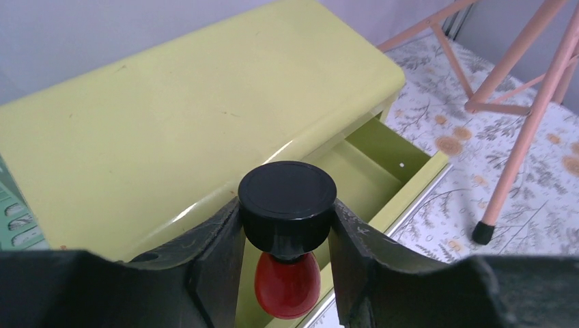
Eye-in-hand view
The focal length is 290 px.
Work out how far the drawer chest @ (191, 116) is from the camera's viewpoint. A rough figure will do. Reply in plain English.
Approximately 8 inches.

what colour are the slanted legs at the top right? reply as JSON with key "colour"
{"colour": "pink"}

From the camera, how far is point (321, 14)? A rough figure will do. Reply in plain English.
It's roughly 11 inches from the lens.

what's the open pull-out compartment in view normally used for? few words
storing things

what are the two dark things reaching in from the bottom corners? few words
gripper fingers

